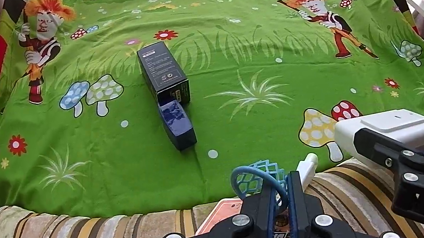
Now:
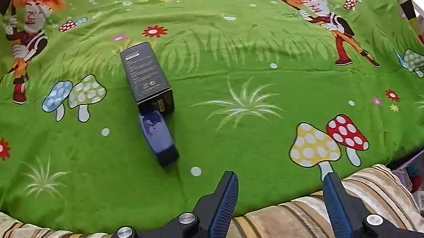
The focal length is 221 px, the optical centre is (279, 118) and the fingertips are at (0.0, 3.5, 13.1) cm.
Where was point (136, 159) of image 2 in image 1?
[155, 147]
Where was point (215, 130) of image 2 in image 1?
[229, 117]
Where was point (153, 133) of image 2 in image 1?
[173, 119]
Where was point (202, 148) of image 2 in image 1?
[218, 133]
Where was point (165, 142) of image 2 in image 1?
[185, 126]
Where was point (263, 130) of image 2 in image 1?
[273, 116]
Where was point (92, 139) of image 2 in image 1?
[111, 131]
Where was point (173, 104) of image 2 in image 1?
[189, 95]
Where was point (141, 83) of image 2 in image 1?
[159, 76]
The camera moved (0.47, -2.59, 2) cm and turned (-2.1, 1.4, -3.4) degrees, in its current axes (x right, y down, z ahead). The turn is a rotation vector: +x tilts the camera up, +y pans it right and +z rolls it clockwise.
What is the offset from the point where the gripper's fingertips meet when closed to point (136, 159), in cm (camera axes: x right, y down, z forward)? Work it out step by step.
Same point in image 1: (155, 147)
Lens distortion: too large to triangulate
Depth ≈ 18.1 cm
Right of the camera ≈ -13.9 cm
Down from the camera ≈ 4.0 cm
Offset = (right, down, depth) - fingertips = (-13.9, 4.0, 18.1) - (0.0, 3.5, 13.1) = (-13.9, 0.5, 5.0) cm
Between the fingers? no
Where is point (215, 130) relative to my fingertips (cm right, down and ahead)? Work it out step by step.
Same point in image 1: (229, 117)
Lens distortion: small
Without the rotation = (229, 117) rotated by (2.1, -1.4, 3.4) degrees = (224, 106)
Parallax in y = 106 - 130 = -24 px
Pixels from centre = 106 - 118 = -12 px
Depth = (focal length × move down - pixels from centre × move ahead) / parallax = (221 × (-2.59) - (-12) × 2) / (-24) = (-572.39 - (-24)) / (-24) = -548.39 / (-24) = 22.8 cm
Right of the camera = (x - centre x) × depth / focal length = (215 - 279) × 22.8 / 221 = -6.6 cm
Down from the camera = (y - centre y) × depth / focal length = (130 - 118) × 22.8 / 221 = 1.2 cm
Offset = (right, down, depth) - fingertips = (-6.6, 1.2, 22.8) - (0.0, 3.5, 13.1) = (-6.6, -2.3, 9.7) cm
Between the fingers? no
